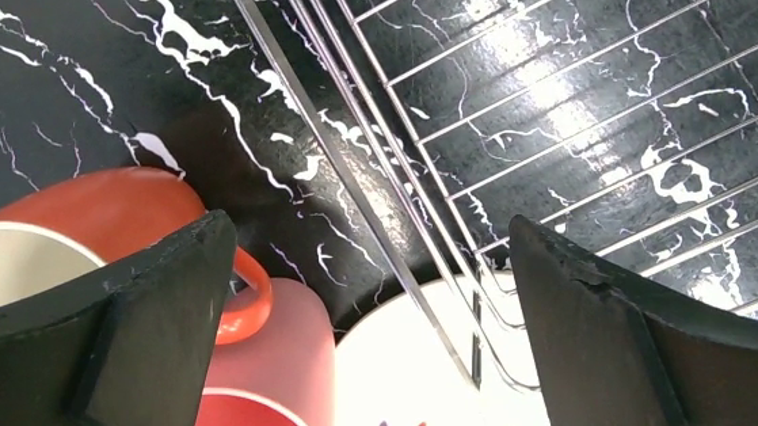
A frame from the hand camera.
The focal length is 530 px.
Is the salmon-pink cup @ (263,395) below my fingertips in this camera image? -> yes
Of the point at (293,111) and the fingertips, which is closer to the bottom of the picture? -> the fingertips
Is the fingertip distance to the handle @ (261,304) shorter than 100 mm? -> yes
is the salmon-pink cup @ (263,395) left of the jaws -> yes
